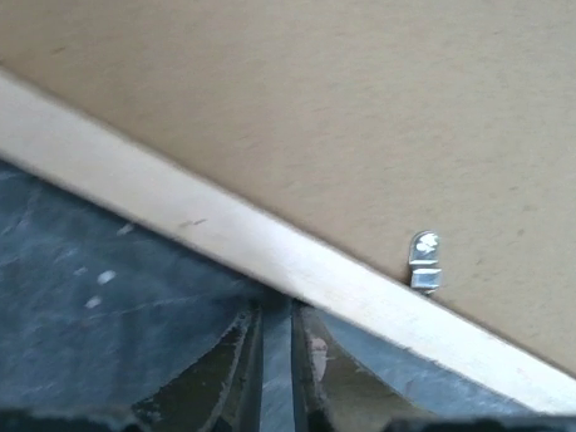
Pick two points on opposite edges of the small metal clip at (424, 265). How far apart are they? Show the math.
True size ≈ 1.8 cm
Edges: (422, 231), (426, 294)
Size in the image = √((426 − 422)² + (294 − 231)²) = 63 px
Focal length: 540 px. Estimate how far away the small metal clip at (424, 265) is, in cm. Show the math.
Distance from the camera = focal length × true size ÷ size in the image = 540 × 1.8 ÷ 63 = 15.4 cm
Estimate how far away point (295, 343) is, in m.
0.117
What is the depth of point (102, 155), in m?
0.118
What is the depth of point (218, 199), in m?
0.127
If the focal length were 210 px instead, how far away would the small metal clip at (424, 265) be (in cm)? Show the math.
Distance from the camera = focal length × true size ÷ size in the image = 210 × 1.8 ÷ 63 = 6.0 cm
